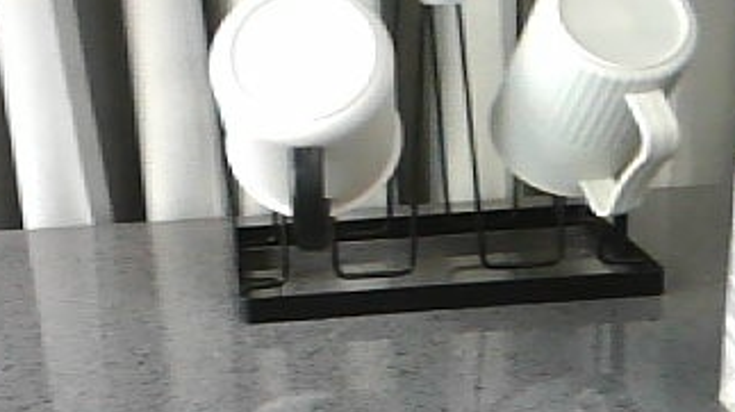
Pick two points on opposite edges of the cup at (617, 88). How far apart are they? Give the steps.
True size ~ 8.1 cm
Endpoints: (517, 48), (672, 110)
Apparent size = sqrt((672 - 517)**2 + (110 - 48)**2) = 167 px
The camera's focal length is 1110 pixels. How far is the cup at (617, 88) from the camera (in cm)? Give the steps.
Depth = focal length * true size / apparent size = 1110 * 8.1 / 167 = 53.8 cm
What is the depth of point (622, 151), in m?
0.544
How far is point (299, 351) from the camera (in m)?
0.546
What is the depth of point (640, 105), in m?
0.509
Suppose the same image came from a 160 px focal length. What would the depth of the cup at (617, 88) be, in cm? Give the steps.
Depth = focal length * true size / apparent size = 160 * 8.1 / 167 = 7.8 cm
